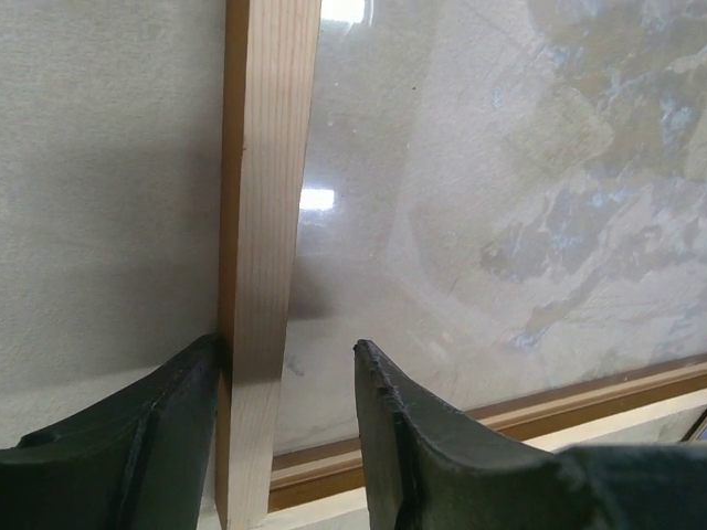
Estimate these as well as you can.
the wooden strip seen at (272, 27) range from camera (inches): 3.9
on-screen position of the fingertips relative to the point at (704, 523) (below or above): above
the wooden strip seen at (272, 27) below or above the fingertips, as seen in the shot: above
